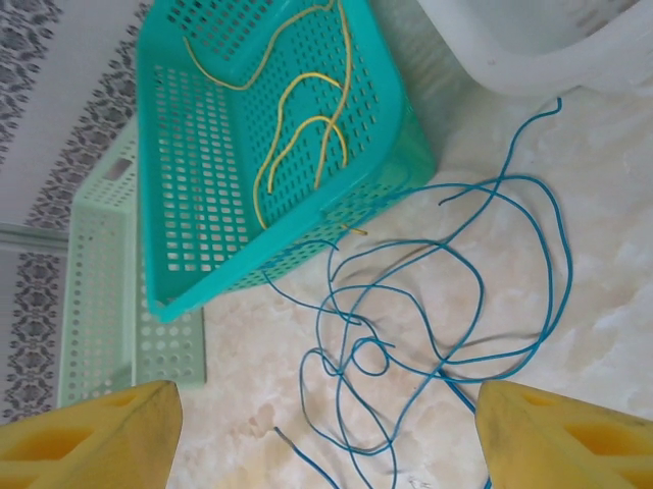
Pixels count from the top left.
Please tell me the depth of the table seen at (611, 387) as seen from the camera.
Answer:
7.6 inches
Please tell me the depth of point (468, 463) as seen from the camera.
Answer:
9.2 inches
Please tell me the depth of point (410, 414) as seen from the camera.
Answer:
10.4 inches
